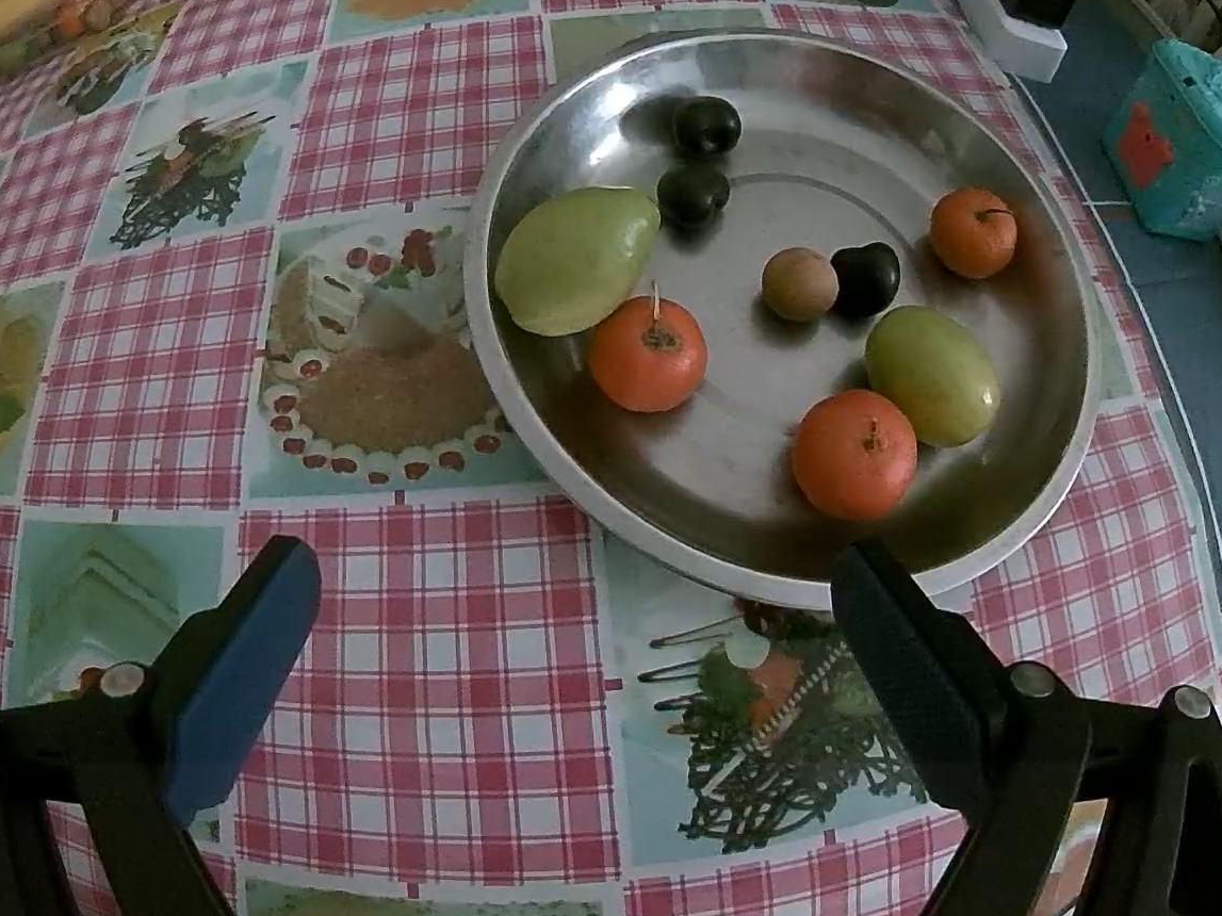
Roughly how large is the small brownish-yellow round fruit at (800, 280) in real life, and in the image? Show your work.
True size ≈ 2.5 cm
Opposite edges: (800, 247), (800, 321)
Apparent size = 321 - 247 = 74 px
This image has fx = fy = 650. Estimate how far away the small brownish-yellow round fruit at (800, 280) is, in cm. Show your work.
Depth = focal length · true size / apparent size = 650 · 2.5 / 74 = 22.0 cm
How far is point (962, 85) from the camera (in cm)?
28.1
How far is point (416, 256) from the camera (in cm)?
24.7
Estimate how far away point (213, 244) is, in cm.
25.8
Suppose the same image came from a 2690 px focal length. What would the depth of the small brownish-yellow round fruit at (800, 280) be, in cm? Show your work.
Depth = focal length · true size / apparent size = 2690 · 2.5 / 74 = 90.9 cm
